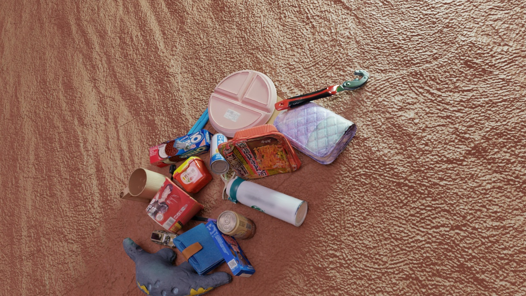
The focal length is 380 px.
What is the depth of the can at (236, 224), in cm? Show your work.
Edge pixels: (217, 218), (255, 233)
Actual size across the view ≈ 10.4 cm
Size in pixels = √((255 - 217)² + (233 - 218)²) = 41 px
Depth = focal length × actual size / size in pixels = 380 × 10.4 / 41 = 96.4 cm
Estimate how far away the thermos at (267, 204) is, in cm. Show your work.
Edge pixels: (226, 186), (306, 216)
Actual size across the view ≈ 22.3 cm
Size in pixels = √((306 - 226)² + (216 - 186)²) = 85 px
Depth = focal length × actual size / size in pixels = 380 × 22.3 / 85 = 99.7 cm
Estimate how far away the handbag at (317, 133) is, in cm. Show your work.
Edge pixels: (281, 111), (343, 150)
Actual size across the view ≈ 19.6 cm
Size in pixels = √((343 - 281)² + (150 - 111)²) = 73 px
Depth = focal length × actual size / size in pixels = 380 × 19.6 / 73 = 102.0 cm
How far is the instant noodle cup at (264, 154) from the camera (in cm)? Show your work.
Edge pixels: (224, 158), (290, 143)
Actual size across the view ≈ 17.9 cm
Size in pixels = √((290 - 224)² + (158 - 143)²) = 68 px
Depth = focal length × actual size / size in pixels = 380 × 17.9 / 68 = 100.0 cm
